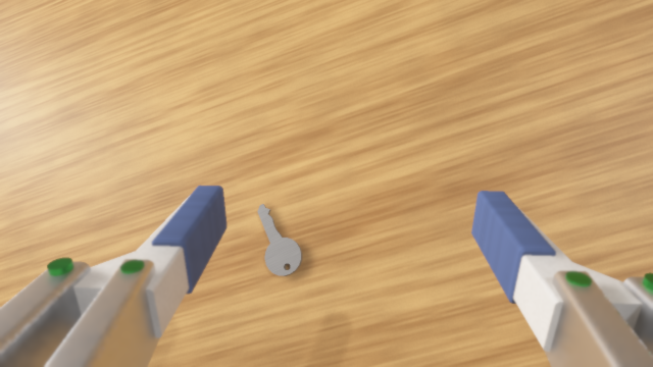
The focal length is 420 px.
[request] Find the distance between the key at (279, 247) and the camera.
[reply] 0.242 m
[request] Which is closer to where the photo was taken from, pixel (348, 276) or pixel (367, 47)?
[reply] Pixel (348, 276)
[request] How far into the scene is pixel (187, 162), counting from the camera?
[reply] 0.275 m
[request] Please tell me the depth of pixel (604, 265) as seen from the camera.
[reply] 0.205 m
[request] What's the depth of pixel (411, 312) in this frame?
[reply] 0.220 m
